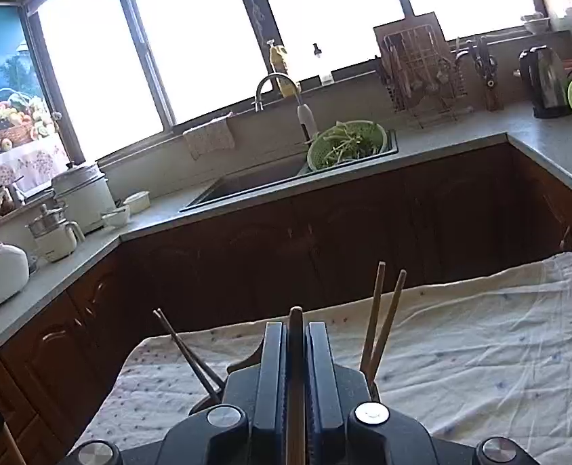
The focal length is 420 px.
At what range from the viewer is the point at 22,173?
1846mm

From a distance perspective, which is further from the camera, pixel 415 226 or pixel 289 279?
pixel 289 279

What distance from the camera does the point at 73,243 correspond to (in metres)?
1.53

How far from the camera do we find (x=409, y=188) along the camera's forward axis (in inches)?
48.53

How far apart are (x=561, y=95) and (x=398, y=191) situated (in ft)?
2.04

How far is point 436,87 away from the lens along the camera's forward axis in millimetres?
1423

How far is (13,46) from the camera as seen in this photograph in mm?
1847

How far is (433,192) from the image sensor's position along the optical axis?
3.996 ft

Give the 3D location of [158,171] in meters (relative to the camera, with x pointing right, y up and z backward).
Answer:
(-0.635, 0.305, -2.007)

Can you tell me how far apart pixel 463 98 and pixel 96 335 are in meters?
1.60

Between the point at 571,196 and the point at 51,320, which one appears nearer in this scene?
the point at 571,196

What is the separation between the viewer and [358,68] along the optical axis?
171.2 centimetres

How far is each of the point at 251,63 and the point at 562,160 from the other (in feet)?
5.07

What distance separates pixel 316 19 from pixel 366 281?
120.7 centimetres

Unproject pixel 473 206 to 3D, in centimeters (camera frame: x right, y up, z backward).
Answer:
(58.0, 7.9, -120.3)

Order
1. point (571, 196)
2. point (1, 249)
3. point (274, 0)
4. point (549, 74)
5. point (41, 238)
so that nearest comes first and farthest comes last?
point (571, 196)
point (549, 74)
point (1, 249)
point (41, 238)
point (274, 0)

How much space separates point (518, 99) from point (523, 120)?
317 mm

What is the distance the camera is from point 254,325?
65.5 centimetres

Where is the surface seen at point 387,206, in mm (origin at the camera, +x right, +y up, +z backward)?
(316, 80, -1268)

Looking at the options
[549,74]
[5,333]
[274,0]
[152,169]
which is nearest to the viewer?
[5,333]

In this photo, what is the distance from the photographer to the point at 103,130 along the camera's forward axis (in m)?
2.20

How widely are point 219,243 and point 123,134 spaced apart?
3.810 feet

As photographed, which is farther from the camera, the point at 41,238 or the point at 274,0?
the point at 274,0
